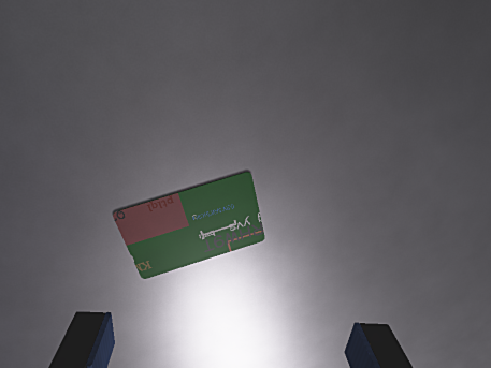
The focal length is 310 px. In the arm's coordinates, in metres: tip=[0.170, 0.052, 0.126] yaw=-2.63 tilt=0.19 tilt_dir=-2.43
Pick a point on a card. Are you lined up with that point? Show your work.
Card: pixel (191, 224)
Where the gripper would land: (197, 202)
Error right in the image ≈ -0.003 m
Error up in the image ≈ -0.016 m
Image right, in the arm's axes = (cos(yaw), sin(yaw)) = (cos(-2.63), sin(-2.63)) = (-0.872, -0.490)
Image up, in the arm's axes = (-sin(yaw), cos(yaw)) = (0.490, -0.872)
Move = error right × image right + error up × image up = -0.003 × (-0.872, -0.490) + (-0.016) × (0.490, -0.872) = (-0.005, 0.015) m
New position = tip + move = (0.170, 0.052) + (-0.005, 0.015) = (0.165, 0.067) m
Length of the move = √((-0.005)² + 0.015²) = 0.016 m
Lined up (within 0.02 m)? 0.016 < 0.02, so yes
